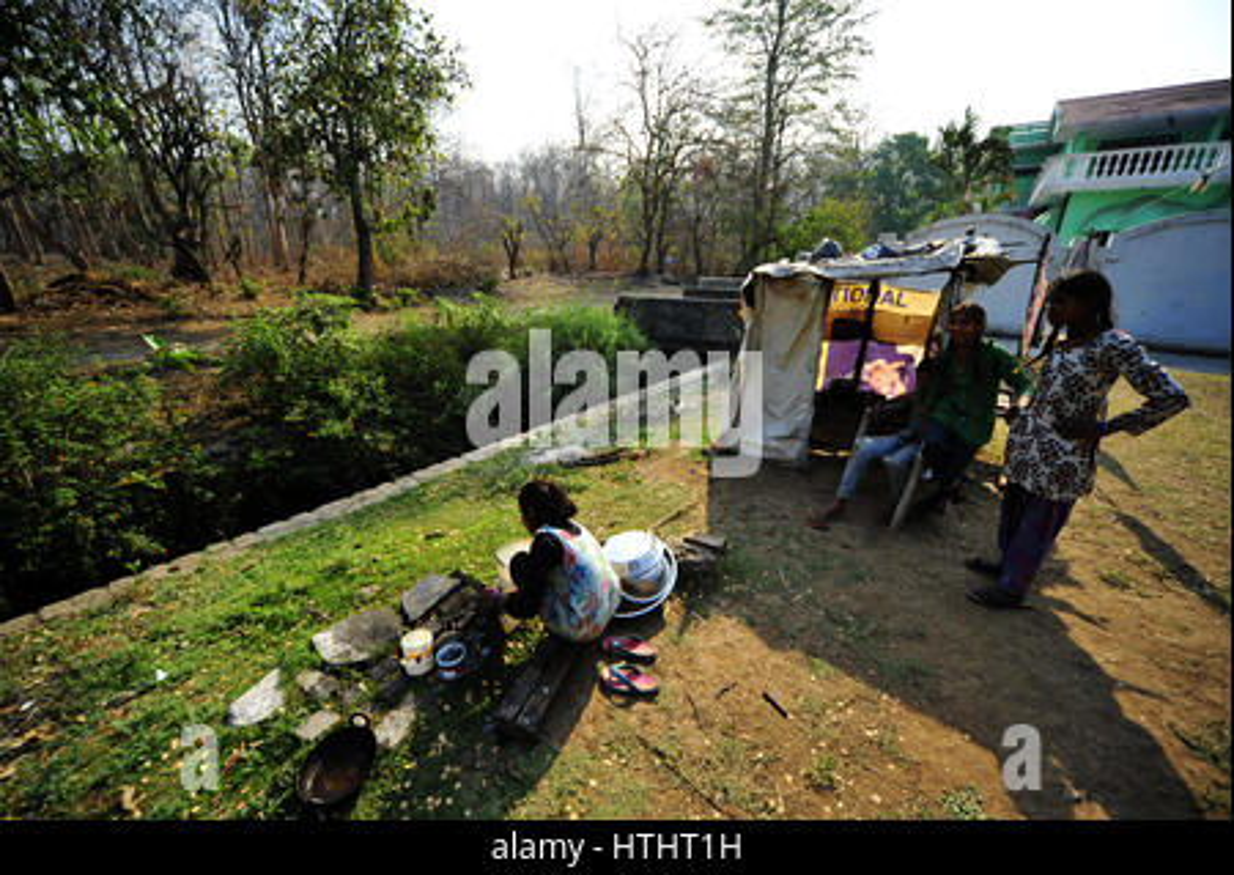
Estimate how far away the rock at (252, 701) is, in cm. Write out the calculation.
Endpoints: (229, 723), (280, 682)
True size ≈ 34.4 cm
Apparent size = √((280 − 229)² + (723 − 682)²) = 65 px
Focal length ≈ 470 px
Depth = focal length × true size / apparent size = 470 × 34.4 / 65 = 248.7 cm
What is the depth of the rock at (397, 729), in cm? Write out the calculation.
Endpoints: (415, 706), (378, 744)
True size ≈ 26.9 cm
Apparent size = √((415 − 378)² + (744 − 706)²) = 53 px
Depth = focal length × true size / apparent size = 470 × 26.9 / 53 = 238.5 cm
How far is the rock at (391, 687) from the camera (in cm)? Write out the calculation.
Endpoints: (374, 706), (407, 676)
True size ≈ 24.2 cm
Apparent size = √((407 − 374)² + (706 − 676)²) = 45 px
Depth = focal length × true size / apparent size = 470 × 24.2 / 45 = 252.8 cm
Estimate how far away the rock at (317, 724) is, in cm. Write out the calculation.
Endpoints: (299, 738), (335, 712)
True size ≈ 22.6 cm
Apparent size = √((335 − 299)² + (738 − 712)²) = 44 px
Depth = focal length × true size / apparent size = 470 × 22.6 / 44 = 241.4 cm
